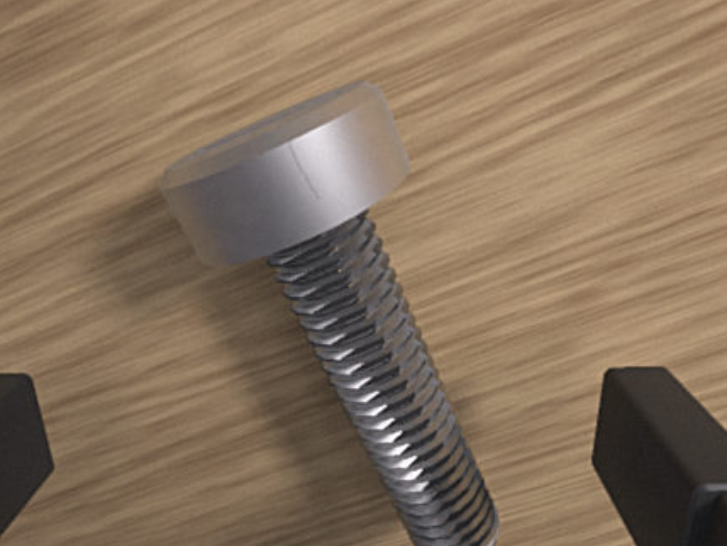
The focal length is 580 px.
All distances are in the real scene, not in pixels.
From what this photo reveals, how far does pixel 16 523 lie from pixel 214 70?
0.128 meters

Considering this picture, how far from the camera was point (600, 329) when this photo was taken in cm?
12.6

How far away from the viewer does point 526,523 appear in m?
0.148

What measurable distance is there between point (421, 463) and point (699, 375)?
0.233 feet

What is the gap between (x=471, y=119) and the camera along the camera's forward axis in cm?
10.9

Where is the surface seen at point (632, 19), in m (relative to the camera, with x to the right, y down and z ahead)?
(0.048, -0.045, 0.102)

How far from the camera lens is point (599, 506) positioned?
14.6cm

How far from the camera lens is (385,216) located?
0.384ft

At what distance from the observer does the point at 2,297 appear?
126 mm

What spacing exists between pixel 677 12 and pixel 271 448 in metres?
0.124

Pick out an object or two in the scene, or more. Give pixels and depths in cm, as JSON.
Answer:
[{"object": "bolt", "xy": [344, 294], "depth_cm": 9.4}]

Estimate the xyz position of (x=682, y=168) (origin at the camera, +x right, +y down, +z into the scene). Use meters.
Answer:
(0.063, -0.020, 0.112)

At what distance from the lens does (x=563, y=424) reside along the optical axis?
5.36 inches

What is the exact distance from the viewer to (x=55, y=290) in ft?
0.410
